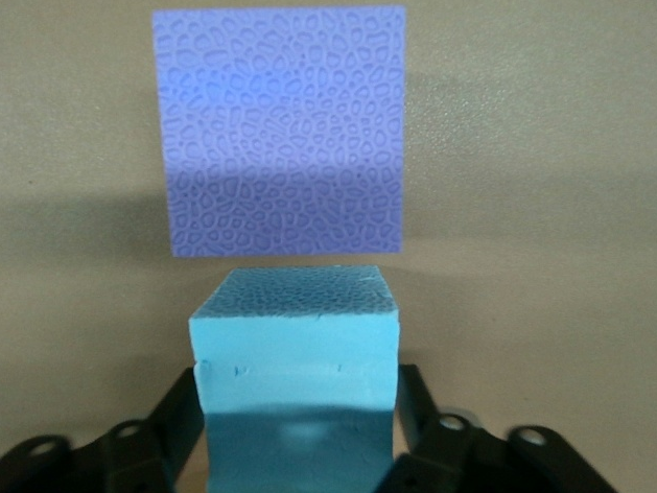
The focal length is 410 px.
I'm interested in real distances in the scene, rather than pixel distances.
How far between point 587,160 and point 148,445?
0.576 ft

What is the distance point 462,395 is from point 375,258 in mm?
69

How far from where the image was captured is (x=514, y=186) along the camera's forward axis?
154 millimetres

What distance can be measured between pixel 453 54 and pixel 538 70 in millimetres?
32

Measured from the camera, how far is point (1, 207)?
0.154m

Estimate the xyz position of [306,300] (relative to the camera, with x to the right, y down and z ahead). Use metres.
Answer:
(-0.007, 0.017, 0.126)

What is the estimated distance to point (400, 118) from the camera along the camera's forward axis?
0.297 ft

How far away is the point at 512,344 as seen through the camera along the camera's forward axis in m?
0.164

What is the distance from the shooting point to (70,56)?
5.72 inches

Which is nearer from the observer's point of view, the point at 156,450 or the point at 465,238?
the point at 156,450

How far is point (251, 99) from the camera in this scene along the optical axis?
89 millimetres

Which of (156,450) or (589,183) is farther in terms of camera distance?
(589,183)

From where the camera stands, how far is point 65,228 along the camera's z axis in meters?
0.155

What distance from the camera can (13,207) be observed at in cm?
15.4

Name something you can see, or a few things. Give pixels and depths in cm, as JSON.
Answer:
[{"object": "light sky-blue matte cube", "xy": [295, 352], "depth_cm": 11.6}, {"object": "violet-purple matte cube", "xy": [278, 133], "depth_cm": 9.0}]

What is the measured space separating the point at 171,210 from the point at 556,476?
10.8cm

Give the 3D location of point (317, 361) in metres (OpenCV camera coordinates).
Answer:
(-0.003, 0.033, 0.117)

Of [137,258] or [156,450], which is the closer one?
[156,450]
